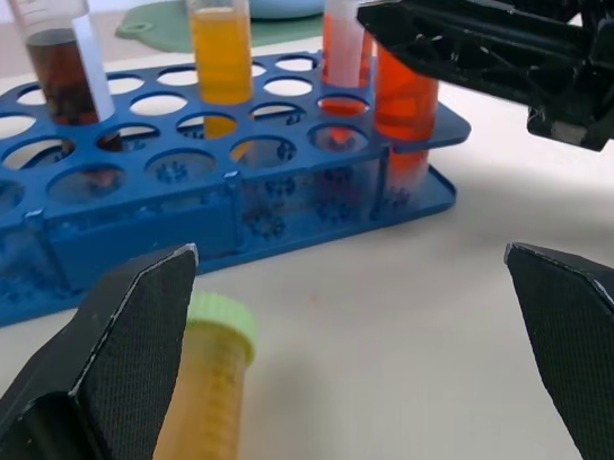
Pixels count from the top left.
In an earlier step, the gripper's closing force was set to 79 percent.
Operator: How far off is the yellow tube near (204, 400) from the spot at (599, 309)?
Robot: 9.8 centimetres
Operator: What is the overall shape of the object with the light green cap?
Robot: Cylindrical
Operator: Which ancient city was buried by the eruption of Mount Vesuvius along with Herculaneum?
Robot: The ancient city of Pompeii was buried along with Herculaneum.
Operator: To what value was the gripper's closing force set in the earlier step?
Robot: 79 percent
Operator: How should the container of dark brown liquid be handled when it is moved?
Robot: Gently, keeping it upright
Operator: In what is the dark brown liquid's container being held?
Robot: In the blue rack
